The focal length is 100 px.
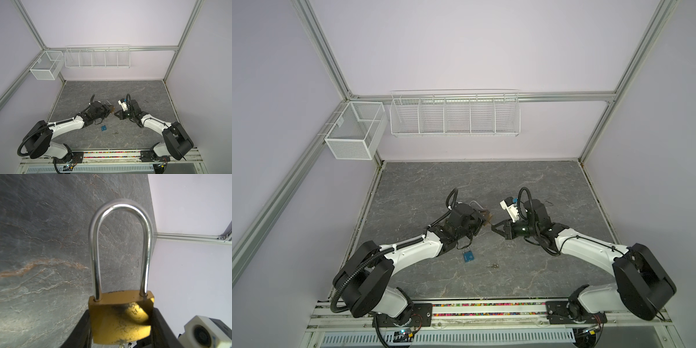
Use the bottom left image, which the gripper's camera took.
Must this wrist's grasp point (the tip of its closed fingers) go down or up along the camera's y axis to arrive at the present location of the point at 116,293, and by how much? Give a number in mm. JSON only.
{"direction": "up", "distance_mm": 22}

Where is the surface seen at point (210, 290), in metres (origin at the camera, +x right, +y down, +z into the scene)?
(0.527, 0.156, 0.527)

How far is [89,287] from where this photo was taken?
225mm

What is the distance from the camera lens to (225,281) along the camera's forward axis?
51.1 cm

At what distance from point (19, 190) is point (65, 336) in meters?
0.224

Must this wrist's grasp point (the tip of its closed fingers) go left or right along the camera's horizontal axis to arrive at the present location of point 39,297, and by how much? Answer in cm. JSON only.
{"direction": "left", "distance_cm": 11.3}

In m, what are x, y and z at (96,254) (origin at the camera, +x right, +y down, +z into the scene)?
(-0.015, -0.005, 0.077)

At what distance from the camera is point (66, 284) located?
0.178 metres

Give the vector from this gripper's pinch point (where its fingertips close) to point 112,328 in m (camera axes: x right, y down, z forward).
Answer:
(-0.006, 0.006, -0.008)

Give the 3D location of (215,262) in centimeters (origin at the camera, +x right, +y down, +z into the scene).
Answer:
(58.5, 0.9, 55.3)

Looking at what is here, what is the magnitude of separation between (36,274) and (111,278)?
185mm

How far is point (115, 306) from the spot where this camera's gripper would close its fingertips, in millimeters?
20

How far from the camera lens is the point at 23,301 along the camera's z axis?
0.430ft

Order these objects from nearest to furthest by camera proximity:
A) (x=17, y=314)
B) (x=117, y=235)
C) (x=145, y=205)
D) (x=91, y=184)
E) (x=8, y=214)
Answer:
1. (x=8, y=214)
2. (x=17, y=314)
3. (x=91, y=184)
4. (x=117, y=235)
5. (x=145, y=205)

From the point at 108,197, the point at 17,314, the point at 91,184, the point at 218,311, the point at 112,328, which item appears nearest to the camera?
the point at 112,328

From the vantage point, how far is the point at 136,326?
0.089m

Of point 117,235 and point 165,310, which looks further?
point 165,310

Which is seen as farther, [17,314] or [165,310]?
[165,310]

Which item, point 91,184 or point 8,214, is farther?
point 91,184

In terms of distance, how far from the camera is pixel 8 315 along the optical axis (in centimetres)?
12.3

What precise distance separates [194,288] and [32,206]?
2.447 ft

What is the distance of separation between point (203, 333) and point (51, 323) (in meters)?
0.218

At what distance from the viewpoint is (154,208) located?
0.542 metres

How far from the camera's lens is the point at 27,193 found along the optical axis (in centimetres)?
11.6

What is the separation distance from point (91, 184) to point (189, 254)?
698 mm

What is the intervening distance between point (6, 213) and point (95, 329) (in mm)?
142

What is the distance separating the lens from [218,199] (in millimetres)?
400
